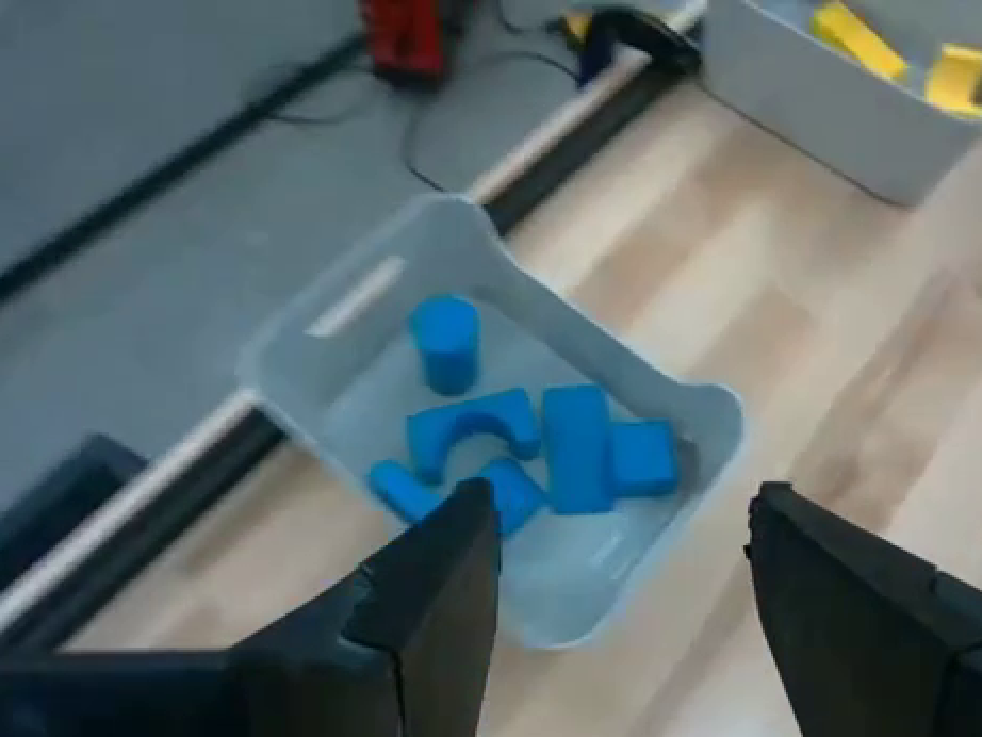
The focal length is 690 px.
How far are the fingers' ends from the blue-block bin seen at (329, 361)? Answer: 0.277 m
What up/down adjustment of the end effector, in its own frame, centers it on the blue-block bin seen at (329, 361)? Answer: down by 0.051 m
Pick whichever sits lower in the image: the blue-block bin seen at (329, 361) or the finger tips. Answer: the finger tips
